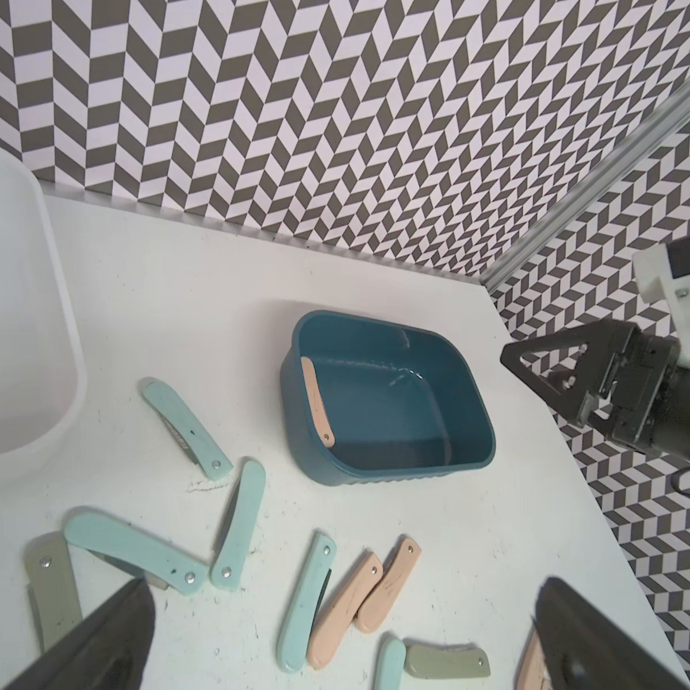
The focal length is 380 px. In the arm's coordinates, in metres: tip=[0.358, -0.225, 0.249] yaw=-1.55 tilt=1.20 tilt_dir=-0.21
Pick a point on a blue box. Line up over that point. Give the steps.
Blue box: pixel (396, 384)
Where the gripper would land: (150, 652)
Error right in the picture ≈ 0.232 m
Error up in the picture ≈ 0.278 m
Picture right, in the arm's axes = (cos(yaw), sin(yaw)) = (cos(-1.55), sin(-1.55)) = (0.021, -1.000)
Picture up, in the arm's axes = (-sin(yaw), cos(yaw)) = (1.000, 0.021)
Move = error right * picture right + error up * picture up = 0.232 * (0.021, -1.000) + 0.278 * (1.000, 0.021) = (0.283, -0.226) m
Target = tip + move = (0.358, -0.225) + (0.283, -0.226) = (0.641, -0.451) m
Length of the move = sqrt(0.283^2 + (-0.226)^2) = 0.362 m
Lined up before the move (within 0.02 m)? 0.362 >= 0.02, so no
